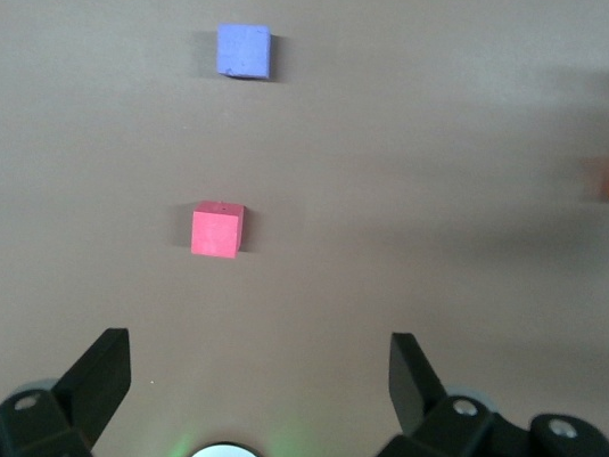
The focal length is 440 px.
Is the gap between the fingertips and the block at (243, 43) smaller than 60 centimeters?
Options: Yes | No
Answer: Yes
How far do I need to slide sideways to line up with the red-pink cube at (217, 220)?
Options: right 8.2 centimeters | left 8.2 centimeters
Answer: left 8.2 centimeters
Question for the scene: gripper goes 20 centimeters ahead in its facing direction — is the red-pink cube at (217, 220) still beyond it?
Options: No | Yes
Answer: Yes
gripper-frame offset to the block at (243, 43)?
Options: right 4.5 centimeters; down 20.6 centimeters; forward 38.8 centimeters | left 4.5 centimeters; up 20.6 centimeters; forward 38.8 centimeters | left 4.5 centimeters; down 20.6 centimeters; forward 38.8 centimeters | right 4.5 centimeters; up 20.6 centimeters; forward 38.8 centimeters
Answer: left 4.5 centimeters; up 20.6 centimeters; forward 38.8 centimeters
